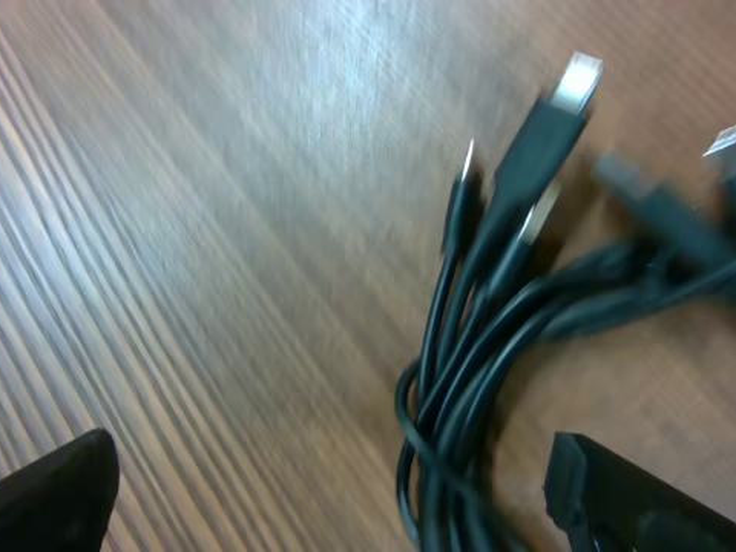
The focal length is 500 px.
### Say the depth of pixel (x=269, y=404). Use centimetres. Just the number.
14.6

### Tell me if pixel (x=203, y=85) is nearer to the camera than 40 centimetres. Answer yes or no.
yes

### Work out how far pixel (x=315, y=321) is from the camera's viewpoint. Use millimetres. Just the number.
145

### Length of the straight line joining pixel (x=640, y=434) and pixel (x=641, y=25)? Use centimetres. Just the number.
10.5

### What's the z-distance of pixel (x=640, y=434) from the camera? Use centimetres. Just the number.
12.6

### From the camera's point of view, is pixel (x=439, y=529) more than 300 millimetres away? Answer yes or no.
no

